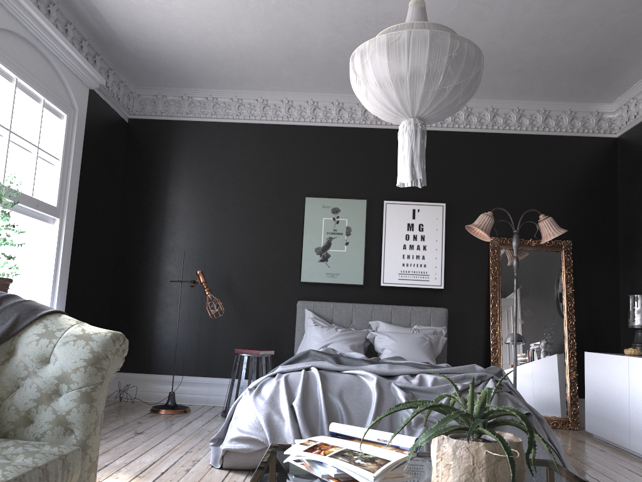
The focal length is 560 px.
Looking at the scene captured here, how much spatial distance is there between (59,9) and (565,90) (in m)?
5.51

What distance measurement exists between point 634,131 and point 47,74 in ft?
20.8

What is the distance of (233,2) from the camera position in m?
5.10

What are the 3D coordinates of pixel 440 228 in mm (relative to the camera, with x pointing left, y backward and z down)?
(-1460, -6796, -293)

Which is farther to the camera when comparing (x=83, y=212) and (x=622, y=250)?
(x=622, y=250)

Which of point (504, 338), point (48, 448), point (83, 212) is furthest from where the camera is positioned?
point (504, 338)

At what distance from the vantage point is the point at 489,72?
6199mm

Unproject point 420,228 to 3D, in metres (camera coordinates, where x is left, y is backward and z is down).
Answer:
(-1.22, -6.80, -0.29)

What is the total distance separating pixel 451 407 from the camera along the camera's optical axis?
1.50m

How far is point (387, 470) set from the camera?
157 cm

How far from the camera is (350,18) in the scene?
207 inches

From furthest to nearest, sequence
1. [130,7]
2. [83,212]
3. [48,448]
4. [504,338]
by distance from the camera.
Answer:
1. [504,338]
2. [83,212]
3. [130,7]
4. [48,448]

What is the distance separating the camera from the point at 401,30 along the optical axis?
3.06m

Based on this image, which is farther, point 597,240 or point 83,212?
point 597,240

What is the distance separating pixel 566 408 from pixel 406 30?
5.08 meters

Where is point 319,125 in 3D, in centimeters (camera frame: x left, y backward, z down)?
(2, -705, -161)

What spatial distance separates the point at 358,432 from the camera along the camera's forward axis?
1.82 metres

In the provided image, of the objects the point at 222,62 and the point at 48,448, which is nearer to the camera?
the point at 48,448

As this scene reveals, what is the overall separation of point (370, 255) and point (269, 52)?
103 inches

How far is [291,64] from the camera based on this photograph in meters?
6.27

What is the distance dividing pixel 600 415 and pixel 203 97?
5840 millimetres

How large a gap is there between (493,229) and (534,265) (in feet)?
2.12

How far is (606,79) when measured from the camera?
6.22 meters
